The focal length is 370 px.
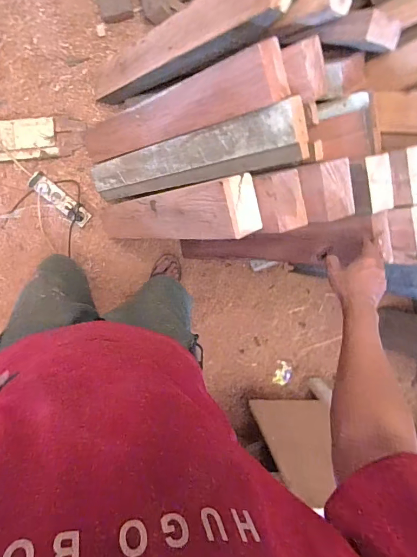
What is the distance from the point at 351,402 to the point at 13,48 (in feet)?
5.193

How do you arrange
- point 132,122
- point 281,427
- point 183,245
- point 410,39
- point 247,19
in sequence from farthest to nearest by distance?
1. point 183,245
2. point 281,427
3. point 132,122
4. point 410,39
5. point 247,19

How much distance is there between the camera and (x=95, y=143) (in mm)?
1208

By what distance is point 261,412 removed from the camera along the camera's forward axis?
129.1cm

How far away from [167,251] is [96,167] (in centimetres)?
41.2

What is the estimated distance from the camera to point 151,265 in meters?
1.430

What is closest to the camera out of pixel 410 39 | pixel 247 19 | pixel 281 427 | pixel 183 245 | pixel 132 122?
pixel 247 19

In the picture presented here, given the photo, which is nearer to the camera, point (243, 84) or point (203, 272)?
point (243, 84)

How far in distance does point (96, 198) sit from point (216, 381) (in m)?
0.874

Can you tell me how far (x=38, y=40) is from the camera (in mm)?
1274

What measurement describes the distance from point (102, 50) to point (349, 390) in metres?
1.398

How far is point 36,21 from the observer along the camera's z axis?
4.161 ft

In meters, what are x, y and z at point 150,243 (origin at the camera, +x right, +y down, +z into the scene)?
(-0.229, -0.141, 1.405)

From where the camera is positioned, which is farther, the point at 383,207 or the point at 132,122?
the point at 132,122

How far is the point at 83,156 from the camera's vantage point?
4.253 ft

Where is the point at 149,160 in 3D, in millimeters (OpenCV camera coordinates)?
(-179, -357, 1069)

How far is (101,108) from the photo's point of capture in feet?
4.190

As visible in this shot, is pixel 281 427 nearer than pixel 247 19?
No

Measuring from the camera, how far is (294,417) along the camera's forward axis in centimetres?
123.6

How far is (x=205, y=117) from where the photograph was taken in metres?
0.876

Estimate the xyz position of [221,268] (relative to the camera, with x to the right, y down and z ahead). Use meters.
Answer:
(0.042, -0.046, 1.433)

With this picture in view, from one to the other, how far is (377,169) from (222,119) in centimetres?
35.4

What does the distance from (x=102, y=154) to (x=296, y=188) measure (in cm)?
78.1
